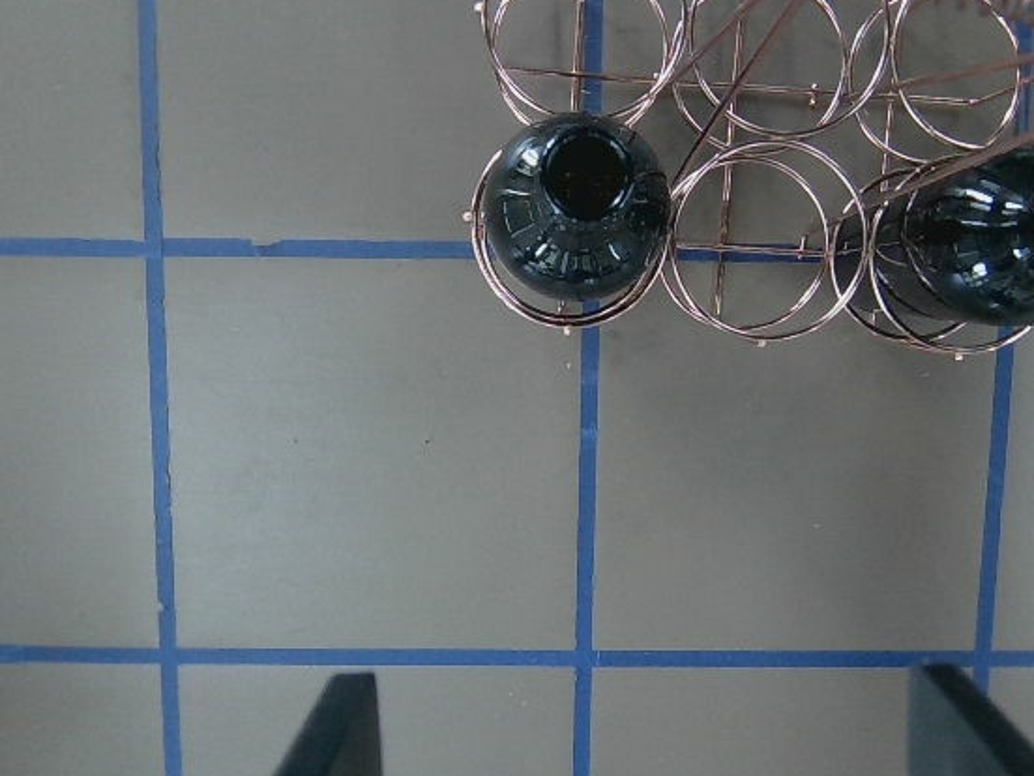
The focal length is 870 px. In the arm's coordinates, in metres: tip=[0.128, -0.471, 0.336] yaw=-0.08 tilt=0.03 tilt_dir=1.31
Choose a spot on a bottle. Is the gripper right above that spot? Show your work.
Bottle: at (596, 223)
Spot straight below the gripper: (592, 431)
Error right in the picture ≈ -0.003 m
Error up in the picture ≈ 0.095 m
Picture right, in the arm's axes = (cos(yaw), sin(yaw)) = (cos(-0.08), sin(-0.08)) = (0.997, -0.080)
Picture up, in the arm's axes = (-sin(yaw), cos(yaw)) = (0.080, 0.997)
Move = error right * picture right + error up * picture up = -0.003 * (0.997, -0.080) + 0.095 * (0.080, 0.997) = (0.005, 0.095) m
Goal = tip + move = (0.128, -0.471) + (0.005, 0.095) = (0.133, -0.376) m
Length of the move = sqrt(0.005^2 + 0.095^2) = 0.095 m
Lined up (within 0.02 m)? 0.095 >= 0.02, so no
